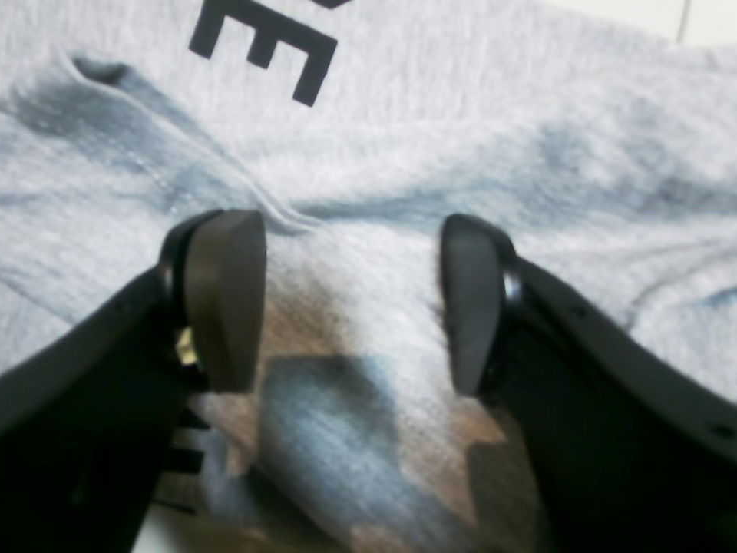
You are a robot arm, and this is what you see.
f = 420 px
- Find the depth of the surface at 684,83.
1: 11.3 centimetres
2: 7.8 centimetres
- 1: 11.3 centimetres
- Need depth of the surface at 575,196 from the camera.
1: 6.6 centimetres
2: 11.6 centimetres
- 2: 11.6 centimetres
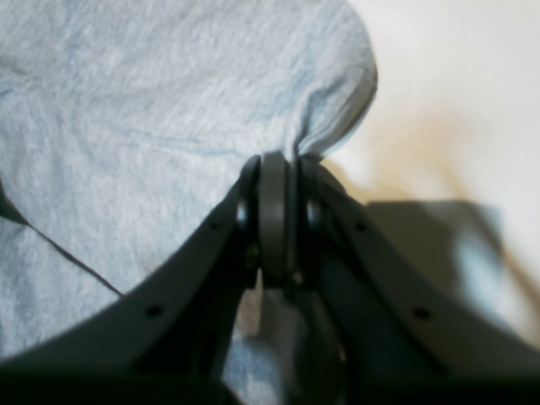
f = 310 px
- Find the depth of the surface at 337,223.
1: 5.3 centimetres
2: 8.5 centimetres
3: 2.0 centimetres
4: 3.3 centimetres
- 2: 8.5 centimetres
- Need depth of the surface at 525,220 from the camera.
1: 1.7 centimetres
2: 9.2 centimetres
3: 3.0 centimetres
4: 5.3 centimetres
- 2: 9.2 centimetres
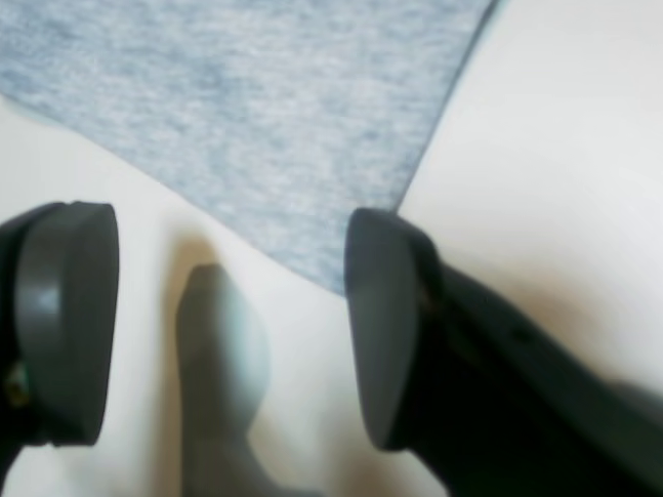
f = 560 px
- Find the depth of the surface at 287,332.
1: 8.9 centimetres
2: 13.5 centimetres
3: 20.4 centimetres
4: 30.9 centimetres
- 2: 13.5 centimetres
- Need depth of the surface at 324,387 from the camera.
1: 13.0 centimetres
2: 19.8 centimetres
3: 30.1 centimetres
- 1: 13.0 centimetres
